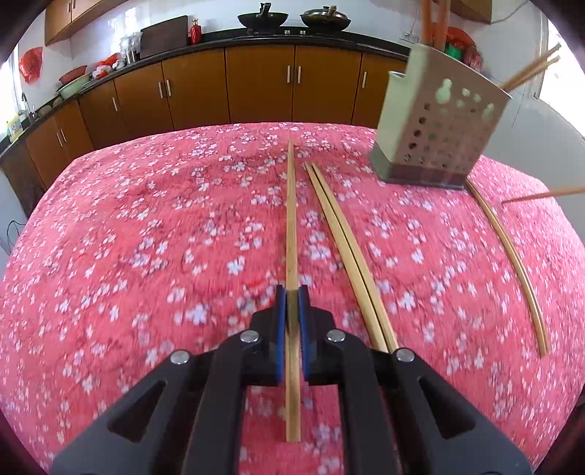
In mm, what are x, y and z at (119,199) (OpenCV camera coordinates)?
(-174, -40, 177)

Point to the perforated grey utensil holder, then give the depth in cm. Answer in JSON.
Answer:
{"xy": [438, 124], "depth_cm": 15.6}

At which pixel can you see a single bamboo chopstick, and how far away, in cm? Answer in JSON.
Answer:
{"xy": [291, 227], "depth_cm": 15.9}

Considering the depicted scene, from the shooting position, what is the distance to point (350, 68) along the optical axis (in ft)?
3.220

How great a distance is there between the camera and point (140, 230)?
0.509ft

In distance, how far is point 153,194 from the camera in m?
0.183

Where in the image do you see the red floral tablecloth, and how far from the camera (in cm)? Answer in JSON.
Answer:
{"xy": [146, 238], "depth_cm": 15.1}

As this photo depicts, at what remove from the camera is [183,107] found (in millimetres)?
1092

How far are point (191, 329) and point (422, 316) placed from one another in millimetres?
143

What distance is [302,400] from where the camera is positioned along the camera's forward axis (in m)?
0.093

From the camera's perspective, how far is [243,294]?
5.10 inches

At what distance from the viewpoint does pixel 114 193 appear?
0.598ft

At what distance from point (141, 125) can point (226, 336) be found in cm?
161.2

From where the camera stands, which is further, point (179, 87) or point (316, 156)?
point (179, 87)

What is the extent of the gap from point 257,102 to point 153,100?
67.5 centimetres

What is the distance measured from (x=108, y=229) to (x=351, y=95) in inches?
54.99

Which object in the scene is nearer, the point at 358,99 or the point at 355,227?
the point at 355,227

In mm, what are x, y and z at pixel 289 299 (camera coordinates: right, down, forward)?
(-1, 34, 121)

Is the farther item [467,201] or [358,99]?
[358,99]

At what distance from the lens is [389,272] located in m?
0.142
